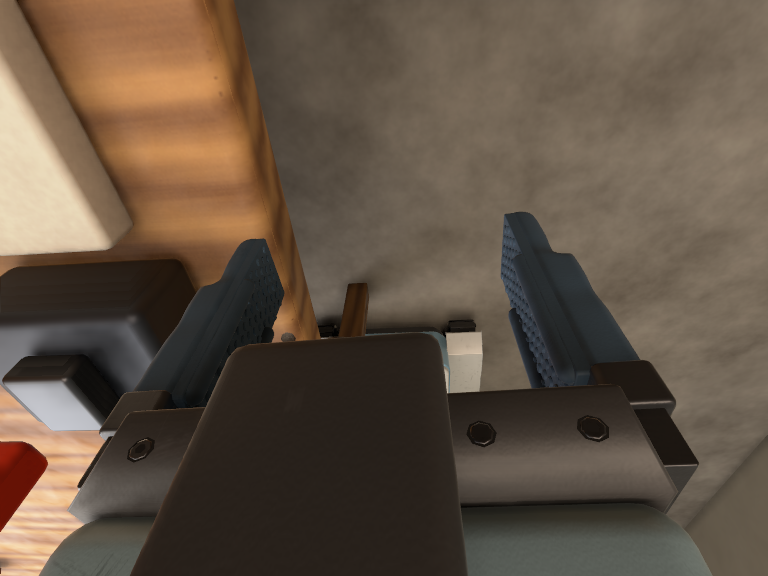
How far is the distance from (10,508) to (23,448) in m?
0.03

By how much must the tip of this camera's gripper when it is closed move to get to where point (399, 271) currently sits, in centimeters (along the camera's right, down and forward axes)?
(4.5, -3.6, 100.5)

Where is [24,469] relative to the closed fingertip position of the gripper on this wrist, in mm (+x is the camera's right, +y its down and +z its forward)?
(-176, 101, 36)

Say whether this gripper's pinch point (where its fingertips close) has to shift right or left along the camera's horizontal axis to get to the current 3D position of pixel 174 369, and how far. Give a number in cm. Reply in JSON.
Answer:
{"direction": "left", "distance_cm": 5.4}

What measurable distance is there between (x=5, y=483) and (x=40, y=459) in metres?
0.02

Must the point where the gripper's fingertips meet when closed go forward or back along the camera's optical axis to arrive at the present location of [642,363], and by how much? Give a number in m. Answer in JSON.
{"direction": "back", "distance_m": 0.075}

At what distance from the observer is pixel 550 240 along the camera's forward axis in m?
1.08

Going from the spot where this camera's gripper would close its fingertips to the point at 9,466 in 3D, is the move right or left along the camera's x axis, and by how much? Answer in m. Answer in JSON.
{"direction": "left", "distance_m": 0.178}

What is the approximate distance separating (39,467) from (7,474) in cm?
1.6

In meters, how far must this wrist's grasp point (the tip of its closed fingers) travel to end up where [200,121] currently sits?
0.13

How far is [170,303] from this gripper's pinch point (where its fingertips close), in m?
0.15

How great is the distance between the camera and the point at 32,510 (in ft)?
1.66

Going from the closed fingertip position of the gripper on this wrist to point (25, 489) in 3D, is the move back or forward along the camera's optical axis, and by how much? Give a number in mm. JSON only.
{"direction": "forward", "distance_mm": 36}

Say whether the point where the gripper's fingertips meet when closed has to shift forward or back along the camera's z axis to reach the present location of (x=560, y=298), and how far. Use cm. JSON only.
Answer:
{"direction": "back", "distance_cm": 5.4}

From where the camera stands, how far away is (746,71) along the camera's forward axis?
0.82 metres

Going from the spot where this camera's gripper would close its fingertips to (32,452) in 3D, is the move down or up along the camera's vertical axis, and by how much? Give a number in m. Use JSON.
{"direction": "down", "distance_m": 0.095}

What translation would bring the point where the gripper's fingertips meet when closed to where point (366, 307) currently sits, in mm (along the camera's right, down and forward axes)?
(-51, 69, 984)

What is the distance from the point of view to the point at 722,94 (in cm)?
84.8

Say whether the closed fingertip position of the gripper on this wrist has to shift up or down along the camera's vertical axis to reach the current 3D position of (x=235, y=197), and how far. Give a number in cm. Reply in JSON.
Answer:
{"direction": "up", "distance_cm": 4.0}

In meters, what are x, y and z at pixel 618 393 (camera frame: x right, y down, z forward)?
(0.041, 0.018, 0.069)
